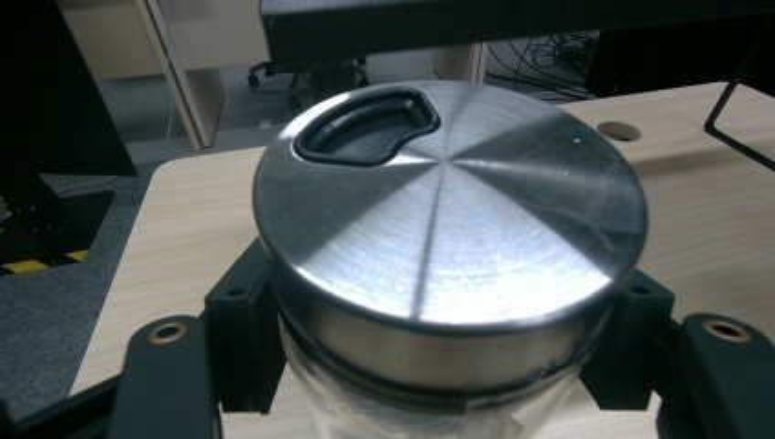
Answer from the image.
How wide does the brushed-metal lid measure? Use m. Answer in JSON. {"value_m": 0.060}
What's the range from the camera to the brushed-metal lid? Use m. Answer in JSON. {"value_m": 0.062}
